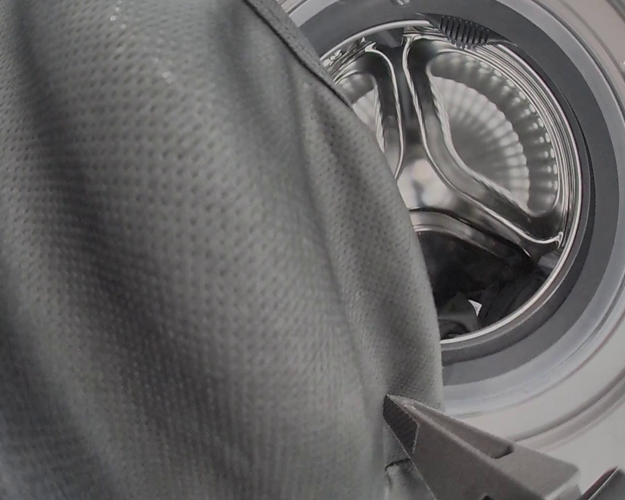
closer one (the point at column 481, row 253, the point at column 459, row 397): The point at column 459, row 397.
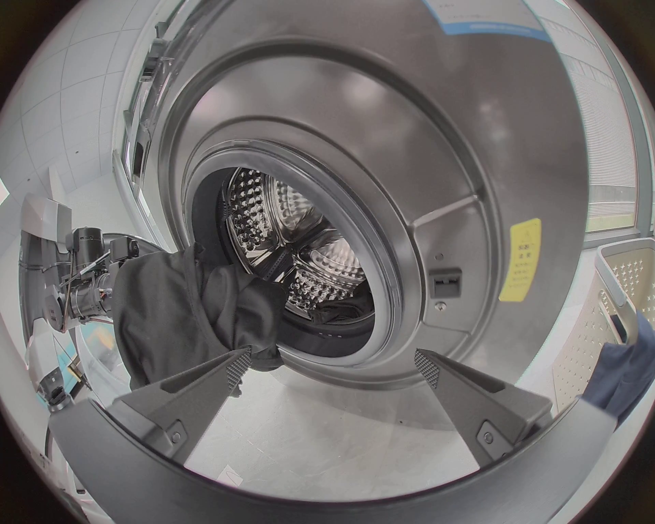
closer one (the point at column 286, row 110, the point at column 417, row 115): The point at column 417, row 115.
